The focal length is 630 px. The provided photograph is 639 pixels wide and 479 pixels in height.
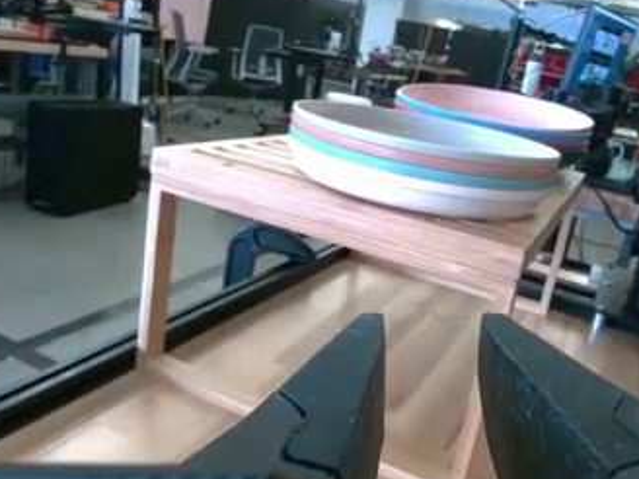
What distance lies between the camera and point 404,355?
0.565 m

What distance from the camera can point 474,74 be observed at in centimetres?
461.5

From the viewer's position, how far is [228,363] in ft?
1.670

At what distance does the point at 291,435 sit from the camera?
6.4 cm

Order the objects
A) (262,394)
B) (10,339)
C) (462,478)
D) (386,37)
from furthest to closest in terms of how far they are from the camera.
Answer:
(386,37)
(10,339)
(262,394)
(462,478)

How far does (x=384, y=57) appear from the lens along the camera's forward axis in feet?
15.839

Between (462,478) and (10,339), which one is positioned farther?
(10,339)

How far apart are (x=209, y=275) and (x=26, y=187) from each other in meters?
1.352

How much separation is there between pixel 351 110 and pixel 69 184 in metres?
3.334

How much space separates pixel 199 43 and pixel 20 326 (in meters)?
2.713

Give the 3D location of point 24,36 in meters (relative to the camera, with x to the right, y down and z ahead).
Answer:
(-1.568, -1.090, 3.514)

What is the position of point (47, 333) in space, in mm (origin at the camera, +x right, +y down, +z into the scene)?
(-950, 333, 2321)

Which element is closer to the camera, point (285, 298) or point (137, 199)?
point (285, 298)

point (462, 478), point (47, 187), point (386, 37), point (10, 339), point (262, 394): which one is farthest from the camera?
point (386, 37)

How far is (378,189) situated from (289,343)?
0.235 metres

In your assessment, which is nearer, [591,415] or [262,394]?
[591,415]

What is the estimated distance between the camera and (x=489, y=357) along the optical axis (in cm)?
9.5

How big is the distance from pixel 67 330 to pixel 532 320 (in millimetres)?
2044

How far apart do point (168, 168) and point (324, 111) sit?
116 millimetres

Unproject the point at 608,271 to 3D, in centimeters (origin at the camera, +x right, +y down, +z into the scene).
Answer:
(36.3, 4.1, 76.0)

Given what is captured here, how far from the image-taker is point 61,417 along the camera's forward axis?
0.418 m

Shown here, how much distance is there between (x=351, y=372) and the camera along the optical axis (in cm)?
8.0

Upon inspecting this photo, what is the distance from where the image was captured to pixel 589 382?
76mm
